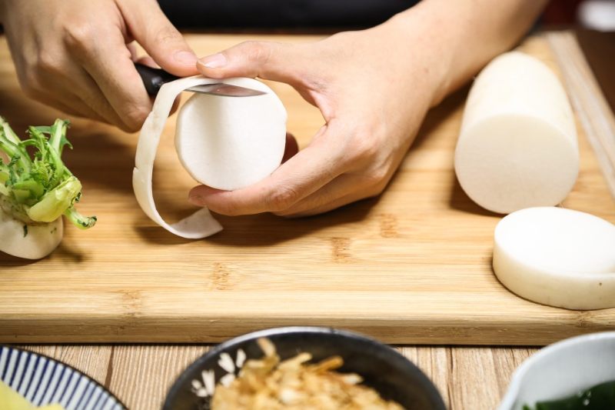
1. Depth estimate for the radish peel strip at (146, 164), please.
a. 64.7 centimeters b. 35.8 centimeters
a
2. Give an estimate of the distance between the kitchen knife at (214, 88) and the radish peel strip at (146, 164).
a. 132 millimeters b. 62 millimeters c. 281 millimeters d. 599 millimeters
b
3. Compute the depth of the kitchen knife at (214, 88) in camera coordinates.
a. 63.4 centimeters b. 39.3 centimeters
a
